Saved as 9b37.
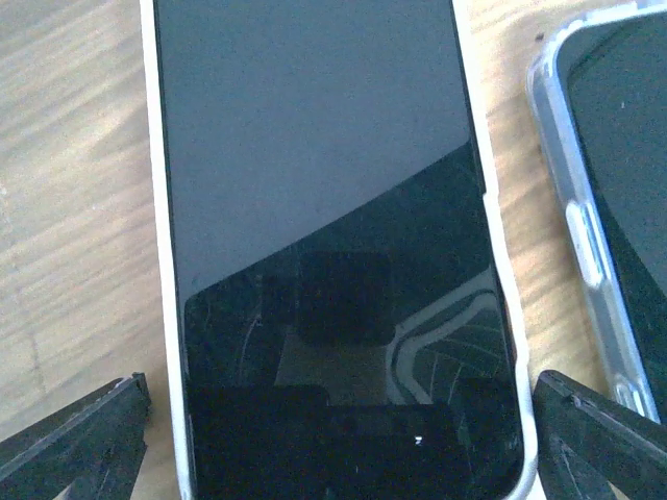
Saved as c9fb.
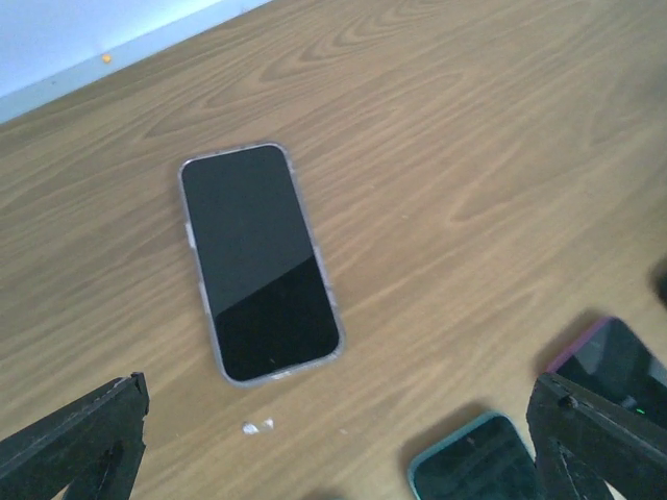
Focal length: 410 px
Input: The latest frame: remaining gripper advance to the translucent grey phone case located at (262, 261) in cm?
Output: 15.5 cm
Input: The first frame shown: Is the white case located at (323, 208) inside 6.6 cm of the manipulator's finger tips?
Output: yes
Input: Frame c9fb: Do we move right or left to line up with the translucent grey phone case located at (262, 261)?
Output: left
